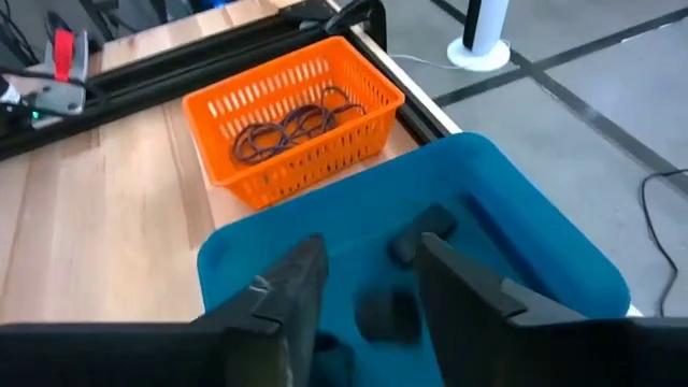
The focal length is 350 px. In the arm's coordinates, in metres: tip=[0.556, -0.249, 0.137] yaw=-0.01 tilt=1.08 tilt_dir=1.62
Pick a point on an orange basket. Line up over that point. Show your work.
Orange basket: pixel (290, 129)
Spot straight below the gripper: (386, 362)
Gap right in the picture ≈ -0.072 m
Gap up in the picture ≈ 0.197 m
Picture right, in the arm's axes = (cos(yaw), sin(yaw)) = (cos(-0.01), sin(-0.01)) = (1.000, -0.010)
Picture up, in the arm's axes = (-sin(yaw), cos(yaw)) = (0.010, 1.000)
Move = gap right · picture right + gap up · picture up = -0.072 · (1.000, -0.010) + 0.197 · (0.010, 1.000) = (-0.070, 0.198) m
Target = tip + move = (0.556, -0.249) + (-0.070, 0.198) = (0.486, -0.051) m
Length of the move = √((-0.070)² + 0.198²) = 0.210 m
Lined up before the move (within 0.02 m)? 0.210 ≥ 0.02, so no
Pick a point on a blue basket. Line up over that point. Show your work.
Blue basket: pixel (516, 215)
Spot straight below the gripper: (386, 362)
Gap right in the picture ≈ 0.084 m
Gap up in the picture ≈ 0.068 m
Picture right, in the arm's axes = (cos(yaw), sin(yaw)) = (cos(-0.01), sin(-0.01)) = (1.000, -0.010)
Picture up, in the arm's axes = (-sin(yaw), cos(yaw)) = (0.010, 1.000)
Move = gap right · picture right + gap up · picture up = 0.084 · (1.000, -0.010) + 0.068 · (0.010, 1.000) = (0.085, 0.067) m
Target = tip + move = (0.556, -0.249) + (0.085, 0.067) = (0.641, -0.182) m
Length of the move = √(0.085² + 0.067²) = 0.108 m
Lined up before the move (within 0.02 m)? 0.108 ≥ 0.02, so no
